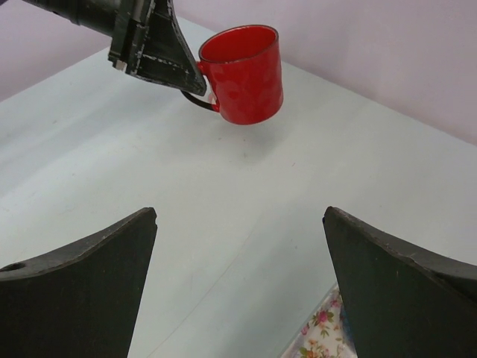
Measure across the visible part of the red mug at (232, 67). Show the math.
Physical size ≈ 11.1 cm
Endpoints: (232, 28), (232, 122)
Size in pixels = 122 - 28 = 94 px
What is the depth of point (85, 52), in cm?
80.2
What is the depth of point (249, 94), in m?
0.315
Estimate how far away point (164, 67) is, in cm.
29.9
